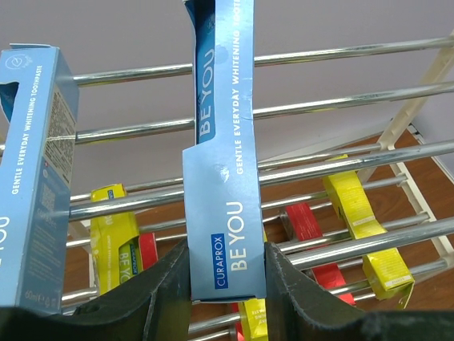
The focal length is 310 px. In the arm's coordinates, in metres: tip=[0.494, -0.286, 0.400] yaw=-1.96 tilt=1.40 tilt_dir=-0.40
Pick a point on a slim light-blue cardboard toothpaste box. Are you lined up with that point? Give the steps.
Slim light-blue cardboard toothpaste box: pixel (222, 204)
Where the gripper would land, going straight down: (229, 246)
Offset right in the picture ≈ -0.004 m
Offset up in the picture ≈ 0.009 m
Picture right, in the arm's axes = (cos(yaw), sin(yaw)) = (cos(-1.96), sin(-1.96)) = (-0.379, -0.925)
Picture up, in the arm's axes = (-sin(yaw), cos(yaw)) = (0.925, -0.379)
Move = offset right × picture right + offset up × picture up = -0.004 × (-0.379, -0.925) + 0.009 × (0.925, -0.379) = (0.010, 0.000) m
Target = tip + move = (0.494, -0.286) + (0.010, 0.000) = (0.504, -0.286) m
Length of the move = √(0.010² + 0.000²) = 0.010 m
Lined up (within 0.02 m)? 0.010 < 0.02, so yes
